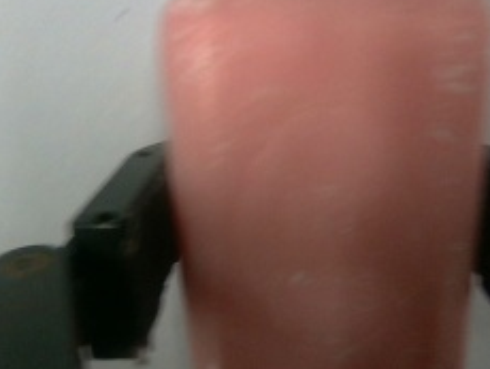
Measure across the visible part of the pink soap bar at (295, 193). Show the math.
Physical size ≈ 4.5 cm
Opposite edges: (173, 193), (480, 193)
Size in the image = 480 - 173 = 307 px
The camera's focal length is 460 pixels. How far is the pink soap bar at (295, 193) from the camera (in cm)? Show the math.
Distance = focal length · physical size / size in the image = 460 · 4.5 / 307 = 6.7 cm
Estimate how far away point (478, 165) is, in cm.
6.6
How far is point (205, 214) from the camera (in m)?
0.067
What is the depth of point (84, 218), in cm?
6.5
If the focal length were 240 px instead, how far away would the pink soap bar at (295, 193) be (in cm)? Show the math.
Distance = focal length · physical size / size in the image = 240 · 4.5 / 307 = 3.5 cm
